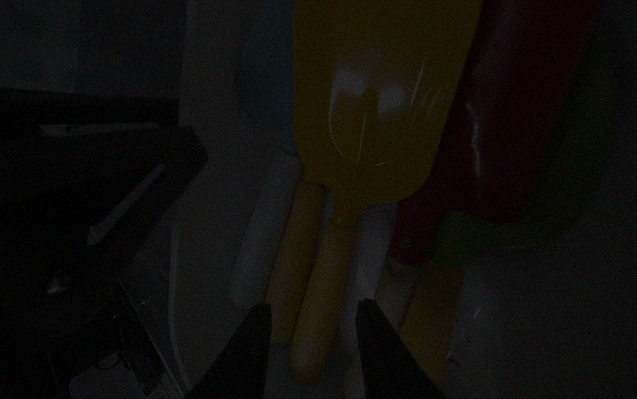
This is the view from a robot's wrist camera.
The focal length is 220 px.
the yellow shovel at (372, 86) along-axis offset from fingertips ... 39 mm
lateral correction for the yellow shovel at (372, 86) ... right
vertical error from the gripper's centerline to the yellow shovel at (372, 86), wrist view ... up: 84 mm
